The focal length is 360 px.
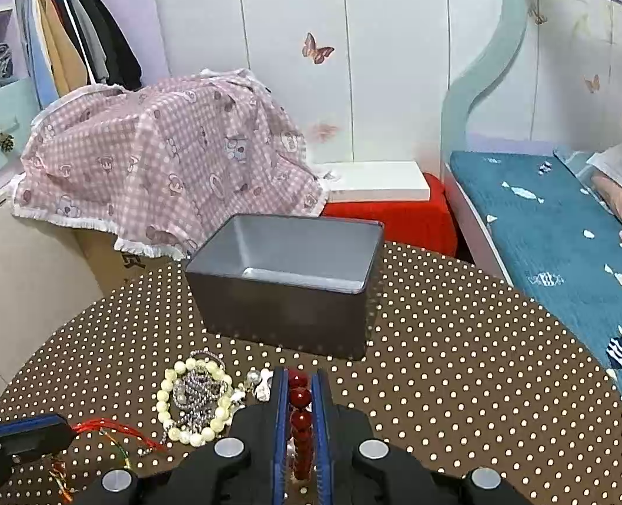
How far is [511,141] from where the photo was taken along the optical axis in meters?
1.362

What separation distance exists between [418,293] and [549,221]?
2.936 ft

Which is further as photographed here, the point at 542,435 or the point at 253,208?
the point at 253,208

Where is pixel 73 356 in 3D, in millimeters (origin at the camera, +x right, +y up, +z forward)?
(-234, -97, 291)

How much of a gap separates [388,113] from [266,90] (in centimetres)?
51.5

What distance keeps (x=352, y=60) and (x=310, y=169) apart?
491 mm

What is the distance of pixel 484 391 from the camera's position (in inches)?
8.97

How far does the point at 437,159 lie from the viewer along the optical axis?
1.476 metres

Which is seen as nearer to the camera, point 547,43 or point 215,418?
point 215,418

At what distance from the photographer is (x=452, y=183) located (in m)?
1.338

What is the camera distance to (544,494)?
0.152 meters

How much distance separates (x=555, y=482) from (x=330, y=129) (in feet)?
4.814

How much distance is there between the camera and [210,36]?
1.258 meters

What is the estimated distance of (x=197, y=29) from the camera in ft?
4.065

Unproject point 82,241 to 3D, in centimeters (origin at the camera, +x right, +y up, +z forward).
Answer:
(-73.0, 5.0, 100.3)

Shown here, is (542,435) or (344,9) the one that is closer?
(542,435)

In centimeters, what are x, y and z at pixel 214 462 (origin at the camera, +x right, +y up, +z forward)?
(-2.0, -4.4, 6.5)

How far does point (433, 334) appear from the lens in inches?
11.06

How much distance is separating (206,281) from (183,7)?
145.3 centimetres

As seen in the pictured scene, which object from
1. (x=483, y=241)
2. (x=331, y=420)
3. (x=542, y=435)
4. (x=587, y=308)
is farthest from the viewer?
(x=483, y=241)

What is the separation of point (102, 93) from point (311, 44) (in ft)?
2.646

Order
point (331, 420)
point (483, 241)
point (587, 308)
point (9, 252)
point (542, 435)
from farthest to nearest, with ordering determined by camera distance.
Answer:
1. point (483, 241)
2. point (9, 252)
3. point (587, 308)
4. point (542, 435)
5. point (331, 420)

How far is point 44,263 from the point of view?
854 mm
